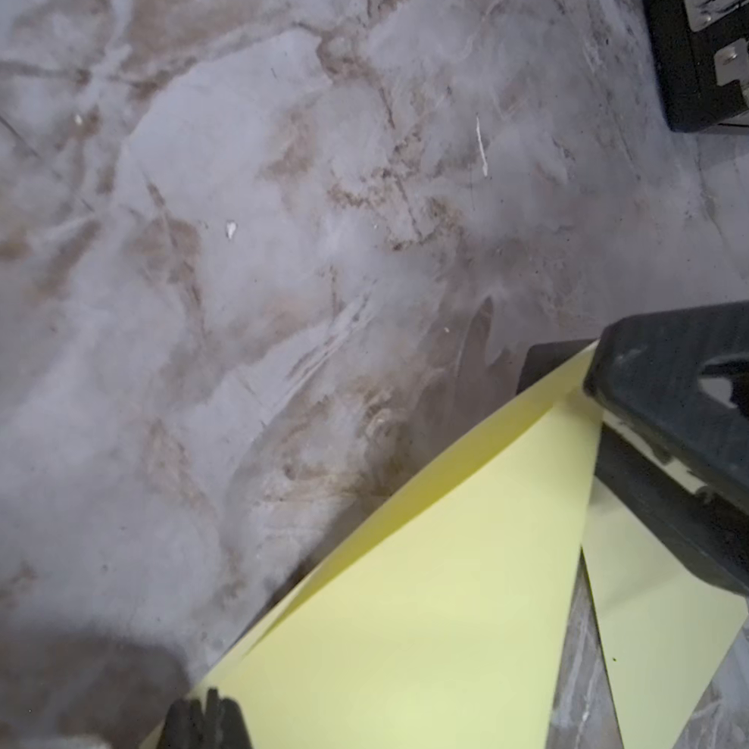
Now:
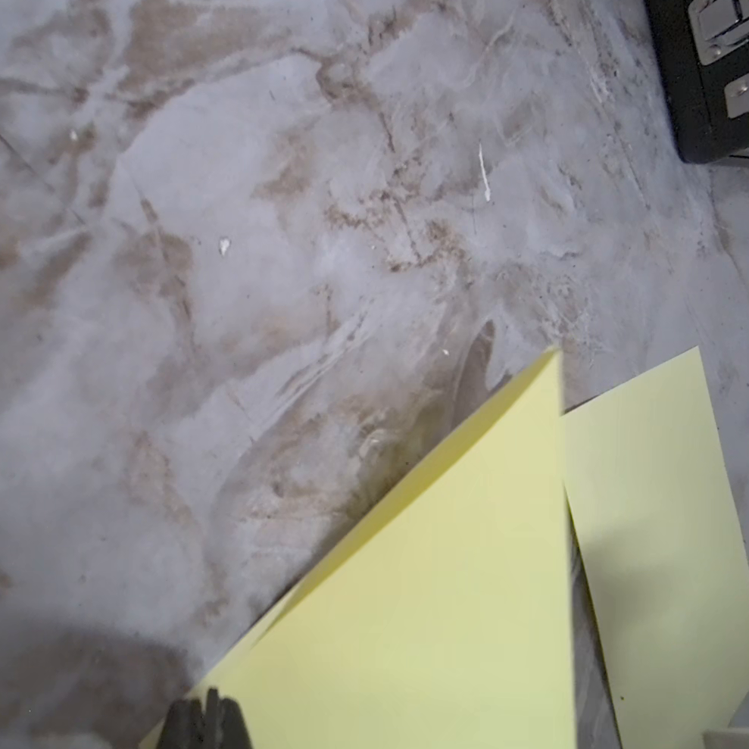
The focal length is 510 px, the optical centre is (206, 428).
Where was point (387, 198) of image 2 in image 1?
[388, 175]
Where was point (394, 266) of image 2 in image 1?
[396, 244]
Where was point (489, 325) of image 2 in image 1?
[488, 301]
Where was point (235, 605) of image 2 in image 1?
[251, 587]
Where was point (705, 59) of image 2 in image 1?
[695, 25]
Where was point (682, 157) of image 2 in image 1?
[671, 126]
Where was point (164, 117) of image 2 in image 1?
[168, 98]
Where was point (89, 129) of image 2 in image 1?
[94, 113]
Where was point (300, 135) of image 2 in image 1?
[302, 113]
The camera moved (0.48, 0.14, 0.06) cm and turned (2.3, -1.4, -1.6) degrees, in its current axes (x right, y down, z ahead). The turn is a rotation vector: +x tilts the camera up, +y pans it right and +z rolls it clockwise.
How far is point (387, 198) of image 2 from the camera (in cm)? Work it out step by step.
Same point in image 1: (388, 175)
Lens distortion: small, but non-square pixels can throw off triangulation
Depth by eye: about 12.5 cm
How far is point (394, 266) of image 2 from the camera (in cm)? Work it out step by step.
Same point in image 1: (396, 244)
Lens distortion: small, but non-square pixels can throw off triangulation
Depth by eye: about 12.4 cm
